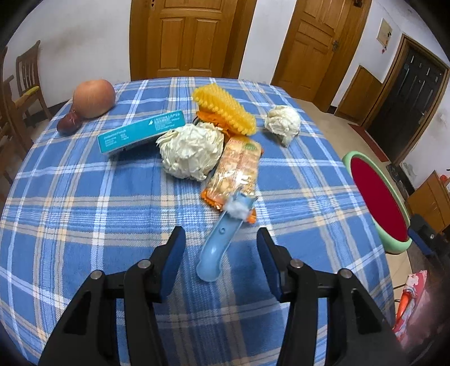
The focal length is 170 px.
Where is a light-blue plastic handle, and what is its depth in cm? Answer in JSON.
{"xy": [216, 248], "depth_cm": 11.9}
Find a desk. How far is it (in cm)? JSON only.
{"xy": [84, 211], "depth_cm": 12.6}
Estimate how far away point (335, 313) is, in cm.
4.8
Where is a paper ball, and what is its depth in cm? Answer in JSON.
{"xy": [191, 151], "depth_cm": 13.2}
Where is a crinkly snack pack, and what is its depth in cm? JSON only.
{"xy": [236, 172], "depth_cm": 15.7}
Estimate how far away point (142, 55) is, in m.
1.099
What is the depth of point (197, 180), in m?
0.168
